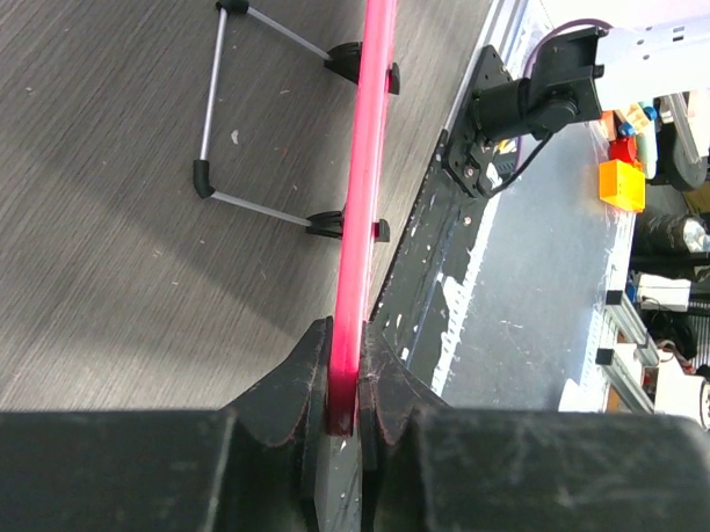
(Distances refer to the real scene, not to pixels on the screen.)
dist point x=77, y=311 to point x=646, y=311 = 421.0 cm.
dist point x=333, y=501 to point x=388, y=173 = 42.6 cm.
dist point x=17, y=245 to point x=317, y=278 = 21.4 cm.
